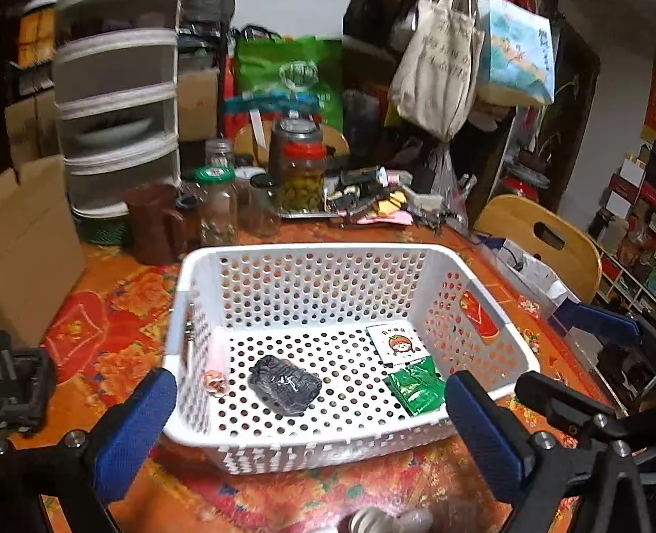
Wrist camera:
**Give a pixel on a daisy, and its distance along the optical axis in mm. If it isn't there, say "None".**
None

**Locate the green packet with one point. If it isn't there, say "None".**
[415, 385]

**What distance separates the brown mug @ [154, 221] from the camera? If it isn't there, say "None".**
430 mm

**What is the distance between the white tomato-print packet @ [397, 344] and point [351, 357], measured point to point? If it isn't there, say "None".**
64 mm

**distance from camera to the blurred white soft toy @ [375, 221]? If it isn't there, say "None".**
None

